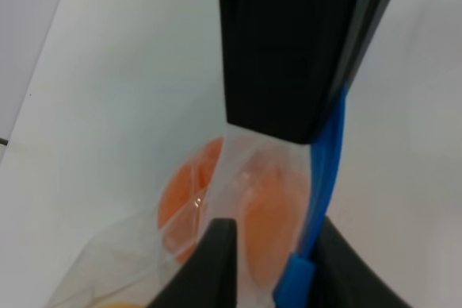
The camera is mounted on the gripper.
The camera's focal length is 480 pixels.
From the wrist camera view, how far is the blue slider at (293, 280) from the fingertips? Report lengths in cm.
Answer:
1.7 cm
